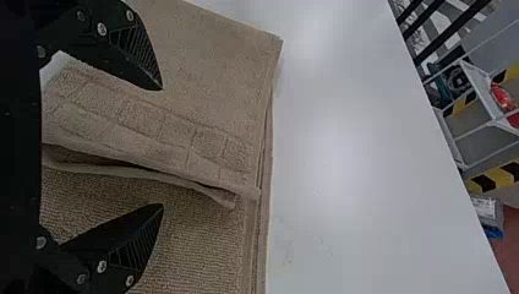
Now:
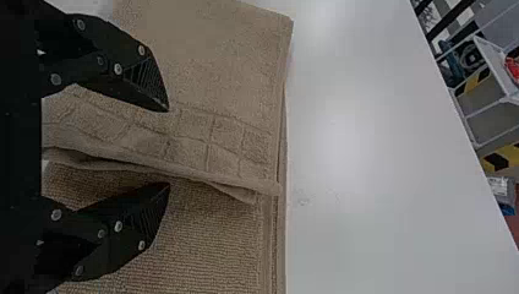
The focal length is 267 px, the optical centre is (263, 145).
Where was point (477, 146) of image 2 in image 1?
[466, 167]
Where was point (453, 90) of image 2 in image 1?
[441, 111]
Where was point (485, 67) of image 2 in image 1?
[471, 91]
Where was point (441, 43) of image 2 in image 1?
[429, 65]
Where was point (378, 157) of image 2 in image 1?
[370, 201]
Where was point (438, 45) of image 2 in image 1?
[427, 68]
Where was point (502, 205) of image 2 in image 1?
[489, 227]
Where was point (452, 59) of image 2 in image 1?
[440, 81]
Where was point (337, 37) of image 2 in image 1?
[329, 71]
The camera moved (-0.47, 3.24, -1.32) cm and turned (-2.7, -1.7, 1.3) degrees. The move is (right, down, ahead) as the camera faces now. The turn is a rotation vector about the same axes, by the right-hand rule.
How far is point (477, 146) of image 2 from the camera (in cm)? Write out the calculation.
In image 1: (466, 167)
Lens distortion: small
With the camera's turn undone = (466, 167) rotated by (2.7, 1.7, -1.3) degrees = (479, 150)
Disparity in y = 150 - 146 = 4 px, too small to triangulate
Estimated depth ≈ 187.2 cm
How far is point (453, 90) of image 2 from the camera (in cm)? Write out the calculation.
In image 1: (441, 111)
Lens distortion: small
With the camera's turn undone = (441, 111) rotated by (2.7, 1.7, -1.3) degrees = (453, 93)
Disparity in y = 93 - 90 = 3 px, too small to triangulate
Estimated depth ≈ 215.9 cm
